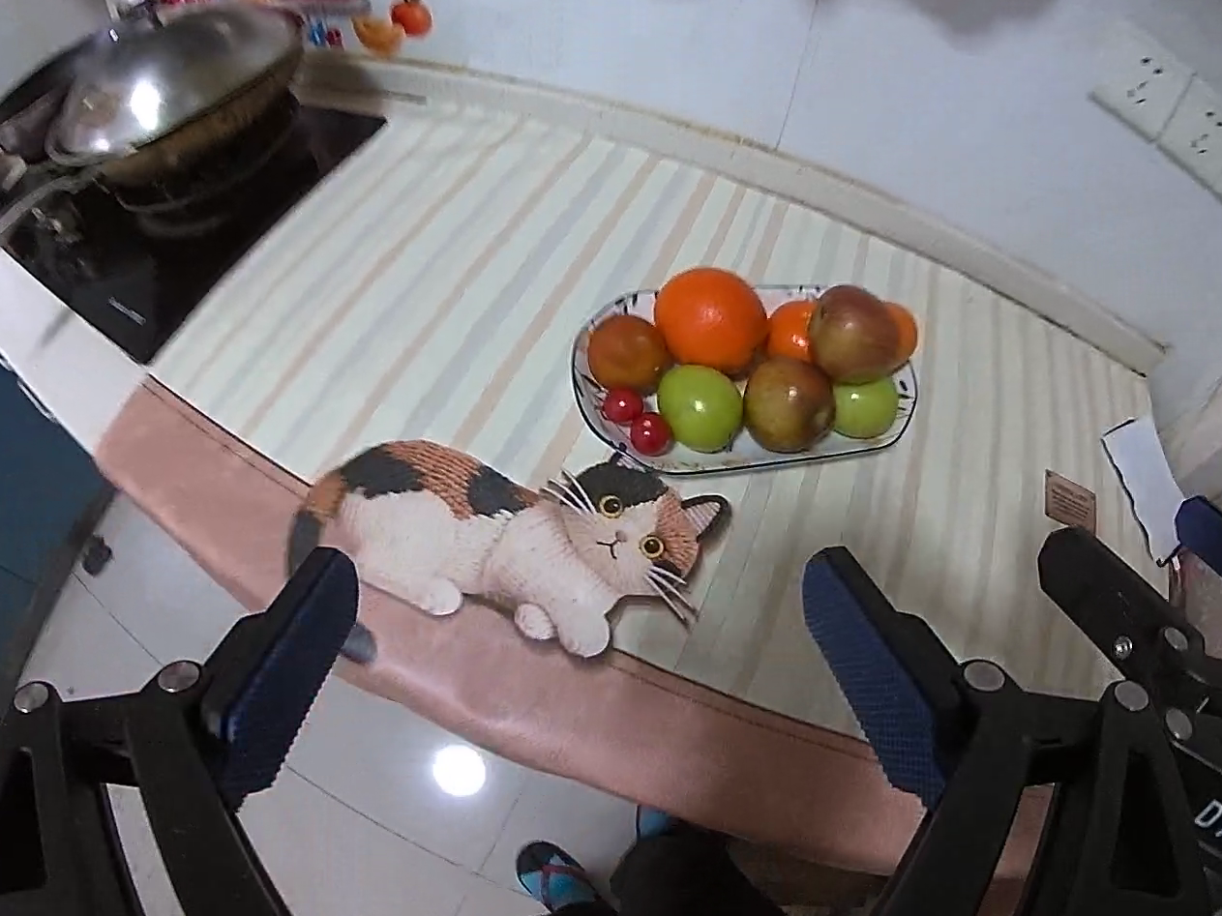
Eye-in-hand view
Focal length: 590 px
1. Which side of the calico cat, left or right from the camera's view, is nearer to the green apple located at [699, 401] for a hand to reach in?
Right
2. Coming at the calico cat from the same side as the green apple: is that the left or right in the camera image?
Right
